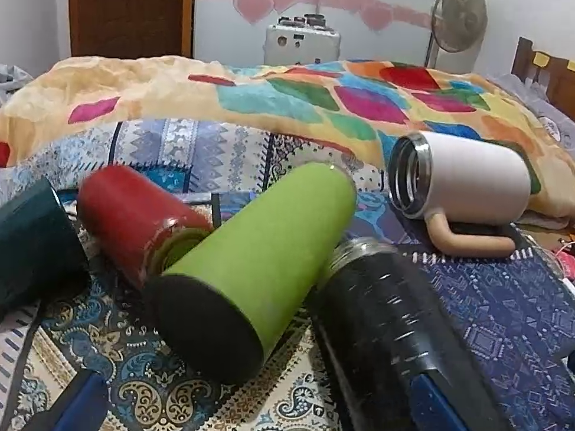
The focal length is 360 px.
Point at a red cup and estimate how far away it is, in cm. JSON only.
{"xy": [135, 225], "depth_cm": 20.2}
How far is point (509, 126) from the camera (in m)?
0.76
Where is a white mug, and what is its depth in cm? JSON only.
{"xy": [466, 178], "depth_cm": 27.4}
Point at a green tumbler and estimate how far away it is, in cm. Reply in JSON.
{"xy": [253, 267], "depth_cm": 16.6}
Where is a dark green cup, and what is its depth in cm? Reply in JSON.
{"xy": [23, 255], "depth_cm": 18.8}
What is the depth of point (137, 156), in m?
0.47
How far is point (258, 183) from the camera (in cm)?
52.4
